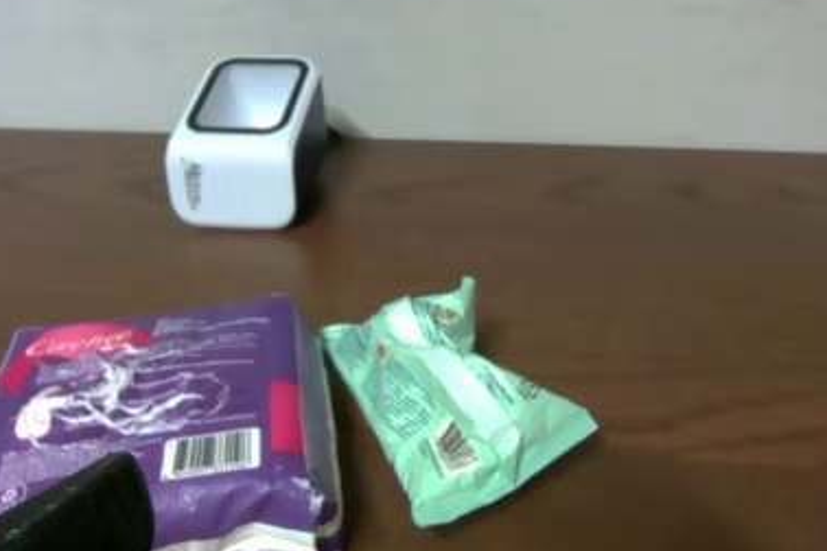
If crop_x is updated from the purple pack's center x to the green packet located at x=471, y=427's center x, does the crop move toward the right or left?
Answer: right
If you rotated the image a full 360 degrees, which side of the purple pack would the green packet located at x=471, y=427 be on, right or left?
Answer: right
